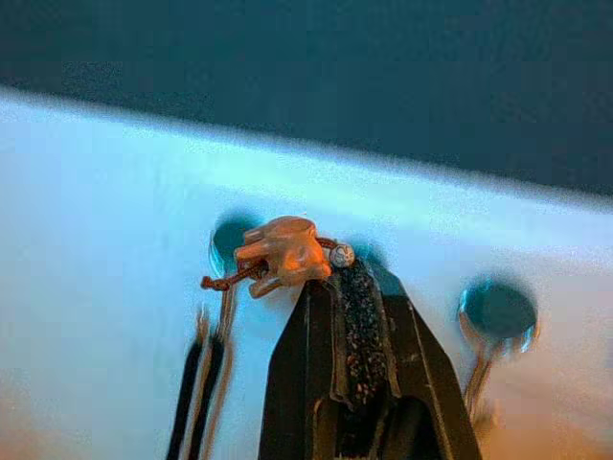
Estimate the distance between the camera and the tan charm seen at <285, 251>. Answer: 9.9 cm
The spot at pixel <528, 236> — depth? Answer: 11.2 cm
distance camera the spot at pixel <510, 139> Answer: 11.7 cm
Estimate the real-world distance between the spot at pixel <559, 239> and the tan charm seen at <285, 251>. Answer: 7.8 cm
